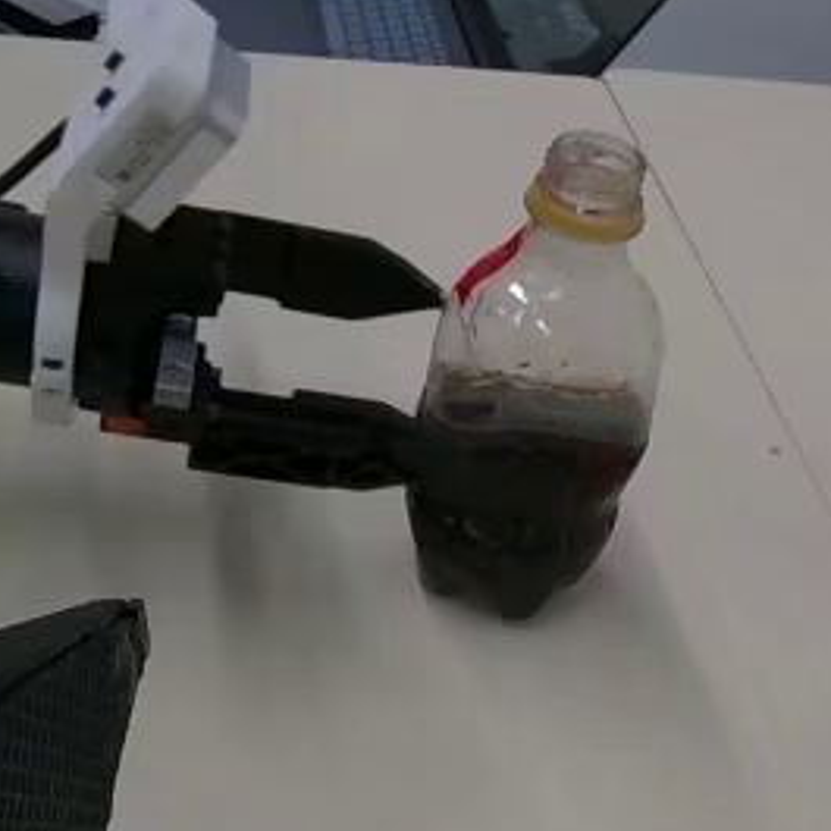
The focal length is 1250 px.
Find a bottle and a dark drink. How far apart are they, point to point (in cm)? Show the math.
Bottle: pixel (547, 359), depth ~ 33.9 cm
Dark drink: pixel (531, 462), depth ~ 35.4 cm
Offset in the image plane ~ 2.8 cm
Depth offset = 35.4 - 33.9 = 1.5 cm
Total distance = sqrt(offset in the image plane**2 + depth offset**2) = sqrt(2.8**2 + 1.5**2) = 3.2 cm
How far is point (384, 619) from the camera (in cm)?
39.2
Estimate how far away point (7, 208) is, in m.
0.333
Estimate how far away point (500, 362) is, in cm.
34.0
